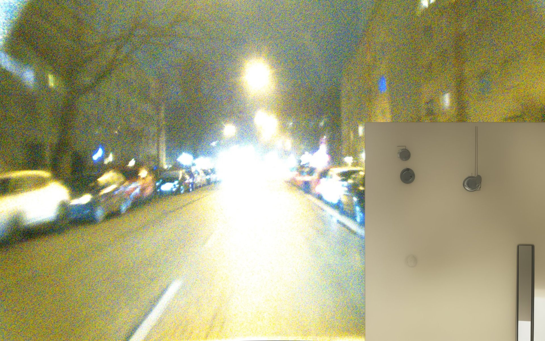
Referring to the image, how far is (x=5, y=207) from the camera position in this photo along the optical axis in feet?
28.1

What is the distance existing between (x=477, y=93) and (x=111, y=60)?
830 inches

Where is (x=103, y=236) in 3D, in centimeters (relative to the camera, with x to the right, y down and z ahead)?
(-390, 148, 1030)

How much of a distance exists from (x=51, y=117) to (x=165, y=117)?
949cm

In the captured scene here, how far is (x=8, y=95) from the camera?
1295 inches

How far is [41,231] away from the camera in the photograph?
9.81 meters

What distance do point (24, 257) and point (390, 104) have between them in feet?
112

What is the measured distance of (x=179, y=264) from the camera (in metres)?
7.21

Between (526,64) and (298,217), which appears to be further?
(526,64)

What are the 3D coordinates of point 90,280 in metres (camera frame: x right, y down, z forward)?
(-2.54, 1.46, 6.27)

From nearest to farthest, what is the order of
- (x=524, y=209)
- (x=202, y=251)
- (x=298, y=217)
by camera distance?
(x=524, y=209)
(x=202, y=251)
(x=298, y=217)

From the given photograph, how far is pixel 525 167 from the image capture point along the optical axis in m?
4.13

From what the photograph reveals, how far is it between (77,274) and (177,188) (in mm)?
20694

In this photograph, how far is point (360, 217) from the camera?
12035mm

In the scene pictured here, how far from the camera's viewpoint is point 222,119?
64316 millimetres

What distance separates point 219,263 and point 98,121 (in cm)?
4795

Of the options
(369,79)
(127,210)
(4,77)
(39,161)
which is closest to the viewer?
(127,210)

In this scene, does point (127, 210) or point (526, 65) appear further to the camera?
point (526, 65)

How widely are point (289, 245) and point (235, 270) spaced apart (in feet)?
7.05

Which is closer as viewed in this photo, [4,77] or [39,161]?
[4,77]

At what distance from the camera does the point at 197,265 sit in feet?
23.5

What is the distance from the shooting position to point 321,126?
38951 mm

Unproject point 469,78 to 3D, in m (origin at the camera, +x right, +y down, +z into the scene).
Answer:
(11.59, -5.09, 27.58)
